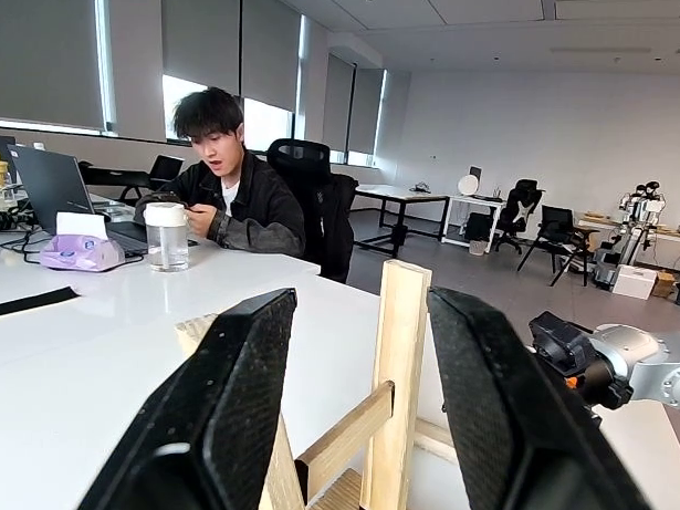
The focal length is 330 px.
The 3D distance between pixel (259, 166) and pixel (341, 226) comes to 15.3 inches.
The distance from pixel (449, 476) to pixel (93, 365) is 18.7 inches.
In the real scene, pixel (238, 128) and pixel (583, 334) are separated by 41.5 inches, point to point.
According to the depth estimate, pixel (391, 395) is 10.2 inches from the camera.
